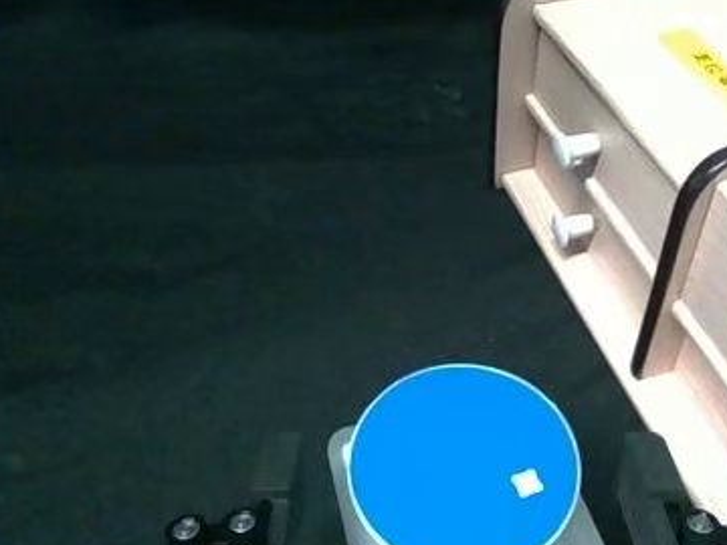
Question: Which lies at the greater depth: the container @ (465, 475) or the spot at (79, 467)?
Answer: the spot at (79, 467)

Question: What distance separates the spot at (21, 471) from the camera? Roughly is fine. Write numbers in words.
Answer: twenty-five centimetres

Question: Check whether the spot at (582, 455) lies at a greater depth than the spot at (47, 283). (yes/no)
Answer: no

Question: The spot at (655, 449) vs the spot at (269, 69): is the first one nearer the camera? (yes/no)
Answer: yes

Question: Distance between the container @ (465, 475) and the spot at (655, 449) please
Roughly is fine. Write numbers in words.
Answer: four centimetres

